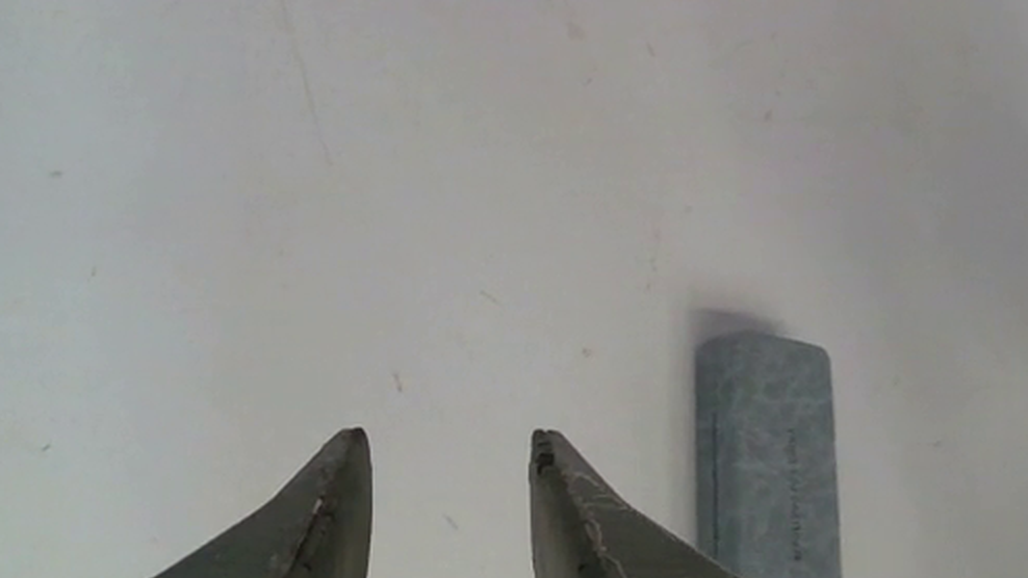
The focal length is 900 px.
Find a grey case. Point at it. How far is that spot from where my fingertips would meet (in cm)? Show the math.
Where the fingertips would meet: at (448, 453), depth ≈ 14.9 cm
Grey case: at (768, 468), depth ≈ 45.1 cm
Forward = object depth - fingertip depth = 45.1 - 14.9 = 30.2 cm
Right of the fingertips ≈ 15.8 cm
Down from the fingertips ≈ 4.4 cm
Total distance = √(forward² + right² + down²) = √(30.2² + 15.8² + 4.4²) = 34.4 cm
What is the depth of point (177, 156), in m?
0.408
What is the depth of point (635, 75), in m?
0.524
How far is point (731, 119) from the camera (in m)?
0.545
